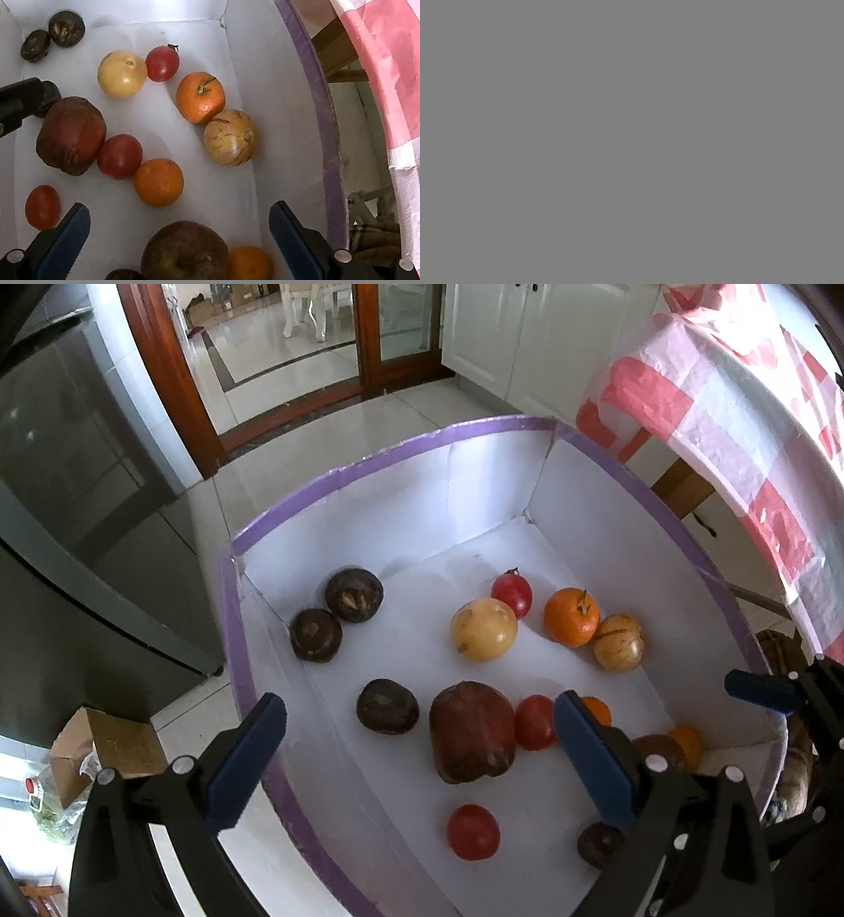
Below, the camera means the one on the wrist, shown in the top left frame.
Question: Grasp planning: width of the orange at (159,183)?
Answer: Around 4.2 centimeters.

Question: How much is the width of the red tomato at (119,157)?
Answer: Around 3.6 centimeters.

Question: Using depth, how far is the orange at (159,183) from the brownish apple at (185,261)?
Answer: Around 6.6 centimeters.

